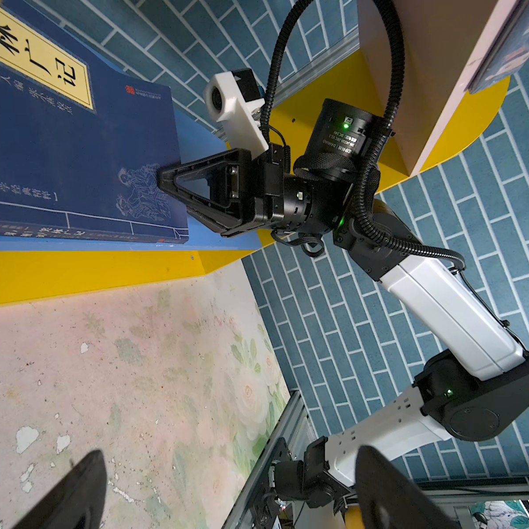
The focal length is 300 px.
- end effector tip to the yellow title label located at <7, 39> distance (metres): 0.229
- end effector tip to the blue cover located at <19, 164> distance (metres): 0.173
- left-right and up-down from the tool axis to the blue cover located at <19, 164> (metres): 0.111 to the left / 0.073 up
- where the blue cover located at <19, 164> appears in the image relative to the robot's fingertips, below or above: above
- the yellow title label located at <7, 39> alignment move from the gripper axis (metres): 0.120 to the left / 0.130 up
